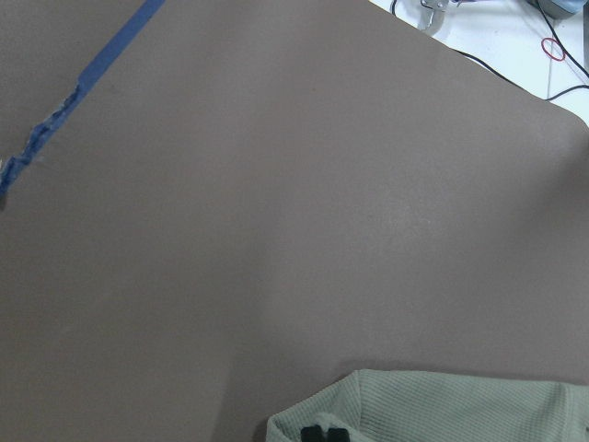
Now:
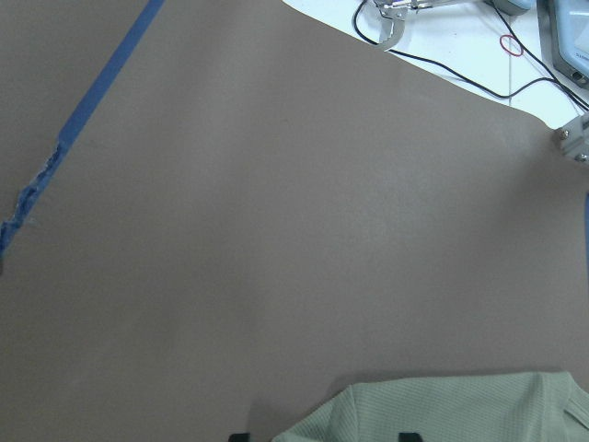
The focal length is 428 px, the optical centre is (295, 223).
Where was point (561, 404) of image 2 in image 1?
[584, 421]
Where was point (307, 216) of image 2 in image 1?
[328, 190]
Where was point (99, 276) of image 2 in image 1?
[104, 225]
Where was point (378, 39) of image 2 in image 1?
[416, 26]
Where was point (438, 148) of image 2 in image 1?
[472, 137]
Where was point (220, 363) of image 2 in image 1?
[221, 329]
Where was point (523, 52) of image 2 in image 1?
[564, 58]
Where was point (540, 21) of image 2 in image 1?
[585, 28]
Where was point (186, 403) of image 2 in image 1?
[181, 367]
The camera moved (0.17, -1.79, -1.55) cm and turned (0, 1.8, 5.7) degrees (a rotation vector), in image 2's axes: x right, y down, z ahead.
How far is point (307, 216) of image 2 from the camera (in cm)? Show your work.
In image 1: (328, 190)
Lens distortion: small
With the camera's turn undone = (328, 190) rotated by (0, -1.8, -5.7) degrees = (311, 188)
Shift in y = 188 − 216 = -28 px
Pixels from centre = 188 − 223 = -35 px
Depth = (focal length × move down − pixels from centre × move ahead) ÷ shift = (428 × (-1.79) − (-35) × (-1.55)) ÷ (-28) = (-766.12 − 54.25) ÷ (-28) = -820.37 ÷ (-28) = 29.3 cm
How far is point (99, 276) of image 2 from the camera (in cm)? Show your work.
In image 1: (104, 225)
Lens distortion: small
With the camera's turn undone = (104, 225) rotated by (0, -1.8, -5.7) degrees = (89, 245)
Shift in y = 245 − 276 = -31 px
Pixels from centre = 245 − 223 = 22 px
Depth = (focal length × move down − pixels from centre × move ahead) ÷ shift = (428 × (-1.79) − 22 × (-1.55)) ÷ (-31) = (-766.12 − (-34.1)) ÷ (-31) = -732.02 ÷ (-31) = 23.6 cm
